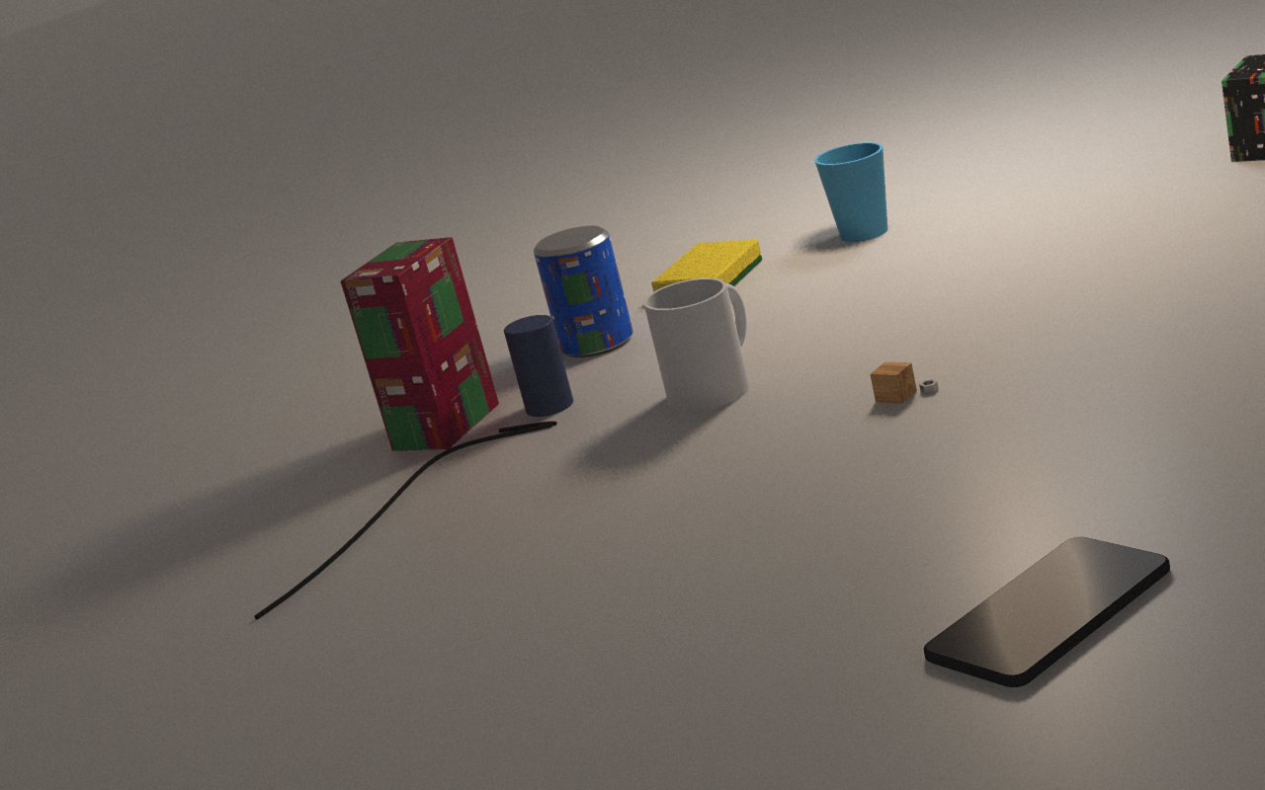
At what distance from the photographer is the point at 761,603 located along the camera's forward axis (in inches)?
48.77

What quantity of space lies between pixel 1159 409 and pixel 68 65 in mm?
3994

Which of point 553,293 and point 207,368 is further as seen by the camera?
point 207,368

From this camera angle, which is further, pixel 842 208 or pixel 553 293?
pixel 842 208

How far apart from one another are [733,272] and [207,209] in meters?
1.19

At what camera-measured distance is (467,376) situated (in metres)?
1.67

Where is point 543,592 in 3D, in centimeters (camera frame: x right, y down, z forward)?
(-6.4, 14.1, 133.1)

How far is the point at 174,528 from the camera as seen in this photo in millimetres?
1613

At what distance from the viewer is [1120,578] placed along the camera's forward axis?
3.754ft

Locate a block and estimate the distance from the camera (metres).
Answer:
[893,382], 1.491 metres

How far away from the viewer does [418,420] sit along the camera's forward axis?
1636 millimetres

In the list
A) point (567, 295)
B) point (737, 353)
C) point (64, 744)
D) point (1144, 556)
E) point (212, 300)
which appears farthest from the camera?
point (212, 300)

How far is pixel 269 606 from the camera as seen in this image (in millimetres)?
1408

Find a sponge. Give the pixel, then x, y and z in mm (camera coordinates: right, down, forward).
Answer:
(713, 263), at (81, -133, 1878)

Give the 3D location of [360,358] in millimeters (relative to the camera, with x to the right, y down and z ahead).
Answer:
(-284, -38, 1937)

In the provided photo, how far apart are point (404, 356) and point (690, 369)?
0.823 feet

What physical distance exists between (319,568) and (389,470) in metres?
0.19

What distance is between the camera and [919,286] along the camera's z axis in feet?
5.71

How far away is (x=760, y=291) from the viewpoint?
1836 millimetres
